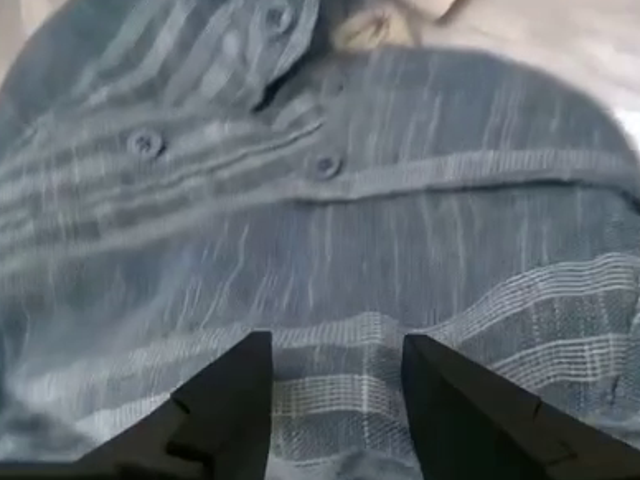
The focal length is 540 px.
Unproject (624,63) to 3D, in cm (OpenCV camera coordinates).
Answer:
(10.0, -5.8, 18.6)

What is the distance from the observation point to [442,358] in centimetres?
9.2

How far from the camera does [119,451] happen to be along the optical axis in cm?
5.8

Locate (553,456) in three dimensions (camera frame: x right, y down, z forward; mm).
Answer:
(26, 24, 61)

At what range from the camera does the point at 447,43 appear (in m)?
0.22

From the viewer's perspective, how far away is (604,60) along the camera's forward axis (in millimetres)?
189

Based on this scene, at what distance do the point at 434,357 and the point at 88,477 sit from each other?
69 millimetres

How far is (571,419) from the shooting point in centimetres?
7.0

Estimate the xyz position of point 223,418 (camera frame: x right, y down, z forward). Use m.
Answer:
(-0.012, 0.023, 0.067)

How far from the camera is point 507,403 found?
0.245 feet

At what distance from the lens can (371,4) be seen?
21.7 cm

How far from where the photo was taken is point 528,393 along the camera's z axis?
79mm

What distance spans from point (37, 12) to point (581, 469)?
0.40 metres

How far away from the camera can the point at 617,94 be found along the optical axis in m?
0.18

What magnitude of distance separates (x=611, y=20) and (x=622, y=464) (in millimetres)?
175
